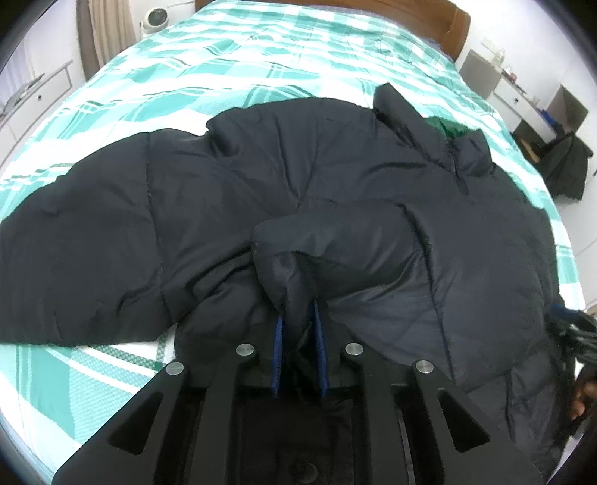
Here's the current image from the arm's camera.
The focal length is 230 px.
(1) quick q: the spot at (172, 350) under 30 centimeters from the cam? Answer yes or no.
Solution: yes
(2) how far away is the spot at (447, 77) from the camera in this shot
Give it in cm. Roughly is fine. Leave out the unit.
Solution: 67
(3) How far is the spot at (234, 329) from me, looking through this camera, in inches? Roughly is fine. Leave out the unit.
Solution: 5
